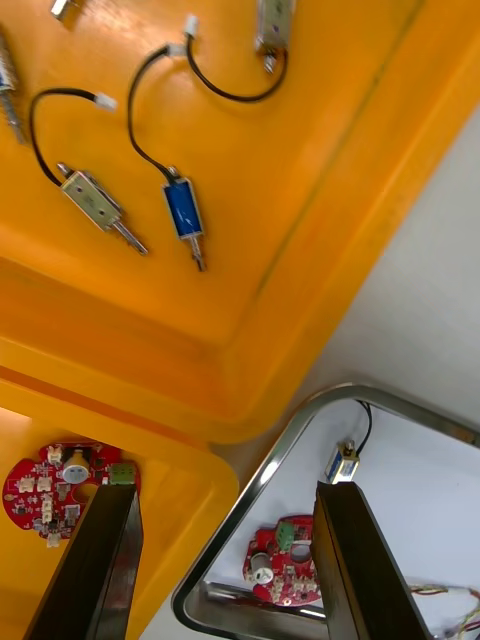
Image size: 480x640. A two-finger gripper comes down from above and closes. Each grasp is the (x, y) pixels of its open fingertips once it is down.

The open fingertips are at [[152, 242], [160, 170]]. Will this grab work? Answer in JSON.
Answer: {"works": false, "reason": "misses"}

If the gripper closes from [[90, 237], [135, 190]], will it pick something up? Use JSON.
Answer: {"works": true}

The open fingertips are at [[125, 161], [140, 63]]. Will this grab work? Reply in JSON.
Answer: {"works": false, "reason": "blocked"}

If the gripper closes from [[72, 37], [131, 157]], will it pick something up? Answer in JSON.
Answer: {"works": true}

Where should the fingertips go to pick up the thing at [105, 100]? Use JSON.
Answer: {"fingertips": [[82, 125], [91, 67]]}

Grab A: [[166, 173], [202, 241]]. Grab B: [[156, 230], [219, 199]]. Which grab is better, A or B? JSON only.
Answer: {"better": "B", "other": "too_narrow"}

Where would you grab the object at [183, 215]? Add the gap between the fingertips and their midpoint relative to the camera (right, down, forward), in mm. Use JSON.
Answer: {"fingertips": [[151, 224], [218, 193]], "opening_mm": 40, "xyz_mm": [-25, -55, 214]}

